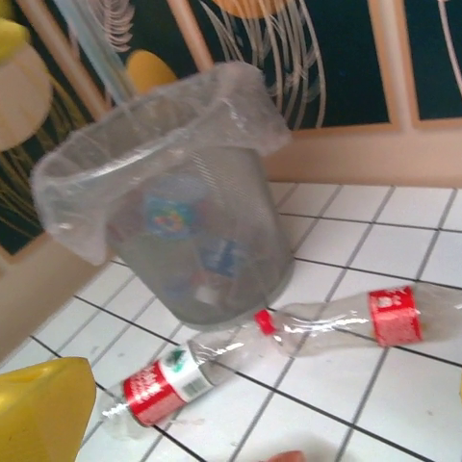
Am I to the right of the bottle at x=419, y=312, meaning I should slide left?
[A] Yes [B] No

B

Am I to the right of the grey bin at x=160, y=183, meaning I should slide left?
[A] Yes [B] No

A

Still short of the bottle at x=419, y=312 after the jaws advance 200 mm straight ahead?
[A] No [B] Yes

B

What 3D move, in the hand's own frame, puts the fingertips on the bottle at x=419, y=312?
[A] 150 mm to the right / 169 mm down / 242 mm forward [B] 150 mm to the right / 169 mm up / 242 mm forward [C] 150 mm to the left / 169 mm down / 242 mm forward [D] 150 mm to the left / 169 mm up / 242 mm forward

A

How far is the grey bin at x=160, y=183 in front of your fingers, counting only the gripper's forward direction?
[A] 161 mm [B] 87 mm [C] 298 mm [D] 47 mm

C

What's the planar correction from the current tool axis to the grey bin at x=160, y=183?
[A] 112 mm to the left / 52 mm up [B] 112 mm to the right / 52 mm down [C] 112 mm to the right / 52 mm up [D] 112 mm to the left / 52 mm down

D

